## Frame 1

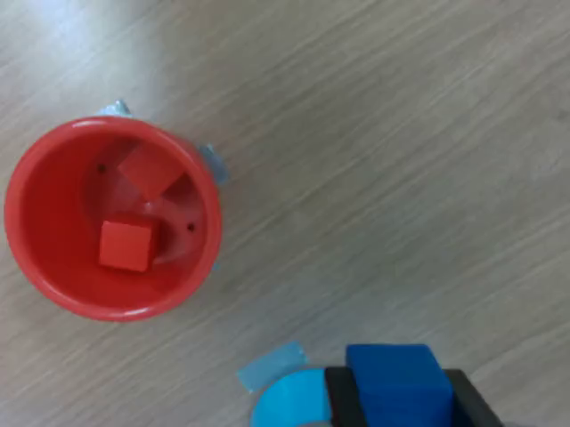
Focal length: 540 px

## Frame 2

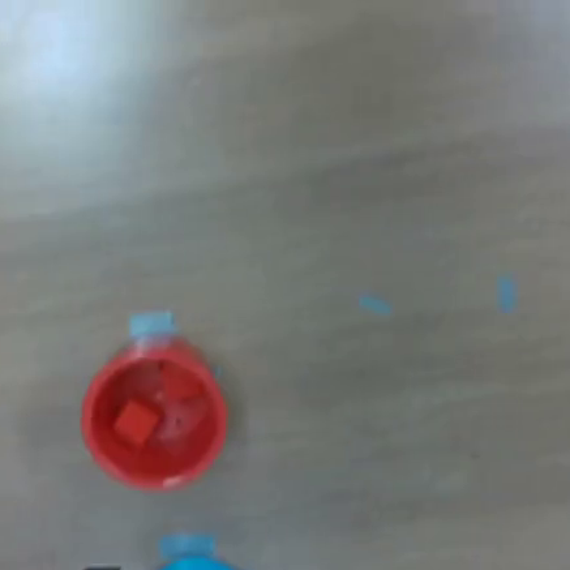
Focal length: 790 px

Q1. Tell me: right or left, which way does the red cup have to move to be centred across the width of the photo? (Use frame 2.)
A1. right

